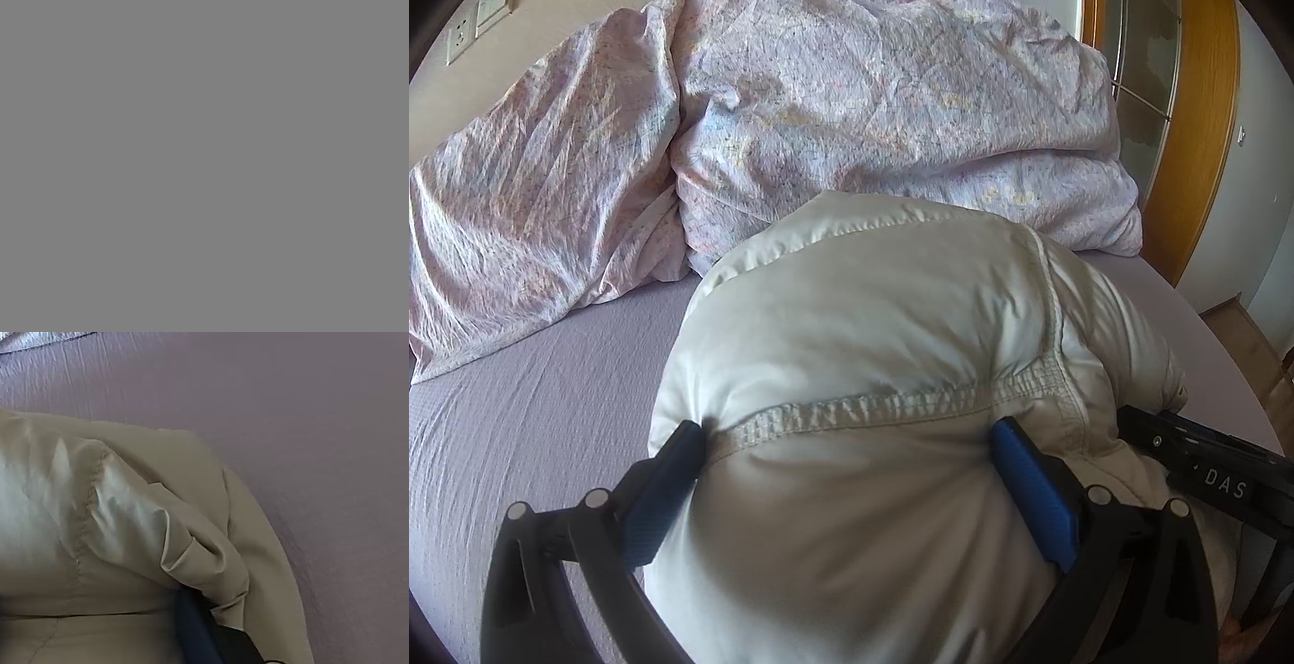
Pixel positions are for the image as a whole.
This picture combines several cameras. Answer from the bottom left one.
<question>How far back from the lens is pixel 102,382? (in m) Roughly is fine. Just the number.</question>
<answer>0.22</answer>
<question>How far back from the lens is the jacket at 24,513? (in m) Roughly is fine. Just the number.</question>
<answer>0.10</answer>
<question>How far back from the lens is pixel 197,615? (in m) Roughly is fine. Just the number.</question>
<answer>0.10</answer>
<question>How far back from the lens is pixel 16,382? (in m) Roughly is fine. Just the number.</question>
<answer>0.23</answer>
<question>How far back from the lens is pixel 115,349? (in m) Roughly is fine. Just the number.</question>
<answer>0.24</answer>
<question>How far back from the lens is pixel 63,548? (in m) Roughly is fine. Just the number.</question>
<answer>0.10</answer>
